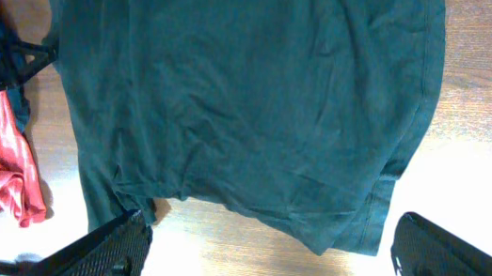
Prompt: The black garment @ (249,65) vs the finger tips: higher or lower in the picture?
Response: higher

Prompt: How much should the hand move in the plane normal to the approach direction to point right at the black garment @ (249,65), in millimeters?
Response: left: 31 mm / down: 39 mm

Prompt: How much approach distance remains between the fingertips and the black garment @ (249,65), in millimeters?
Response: 336 mm

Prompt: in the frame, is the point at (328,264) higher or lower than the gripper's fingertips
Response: lower

